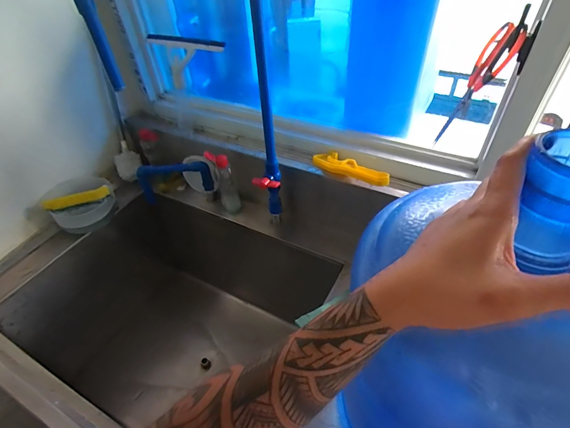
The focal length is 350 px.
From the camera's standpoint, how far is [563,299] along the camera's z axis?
18.5cm

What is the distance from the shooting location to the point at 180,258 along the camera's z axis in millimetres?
1110

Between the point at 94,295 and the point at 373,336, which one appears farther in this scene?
the point at 94,295

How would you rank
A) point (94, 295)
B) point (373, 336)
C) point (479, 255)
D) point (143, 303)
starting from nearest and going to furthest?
point (479, 255) → point (373, 336) → point (94, 295) → point (143, 303)

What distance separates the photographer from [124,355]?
109.8cm

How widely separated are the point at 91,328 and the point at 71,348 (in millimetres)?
64

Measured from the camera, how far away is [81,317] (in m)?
0.881

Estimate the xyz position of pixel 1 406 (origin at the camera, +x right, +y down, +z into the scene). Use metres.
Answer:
(-0.693, 0.470, 0.846)

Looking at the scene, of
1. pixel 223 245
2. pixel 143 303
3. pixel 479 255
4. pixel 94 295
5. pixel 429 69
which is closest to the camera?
pixel 479 255

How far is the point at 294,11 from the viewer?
1.710 m

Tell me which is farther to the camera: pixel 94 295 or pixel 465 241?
pixel 94 295

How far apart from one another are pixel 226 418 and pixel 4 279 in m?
0.738

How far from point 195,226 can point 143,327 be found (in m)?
0.374

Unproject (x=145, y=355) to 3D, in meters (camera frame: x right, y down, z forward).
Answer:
(-0.471, 0.478, 1.172)

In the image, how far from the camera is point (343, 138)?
30.62 inches

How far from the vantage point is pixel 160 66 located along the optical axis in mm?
937

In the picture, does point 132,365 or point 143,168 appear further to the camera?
point 132,365

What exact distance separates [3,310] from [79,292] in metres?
0.145

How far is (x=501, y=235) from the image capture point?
215 mm

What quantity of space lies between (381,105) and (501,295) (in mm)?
662

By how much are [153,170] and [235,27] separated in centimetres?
51.1

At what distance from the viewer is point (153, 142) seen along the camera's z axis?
0.882 metres

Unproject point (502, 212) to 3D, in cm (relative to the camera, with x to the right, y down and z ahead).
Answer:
(13.7, -0.1, 21.8)
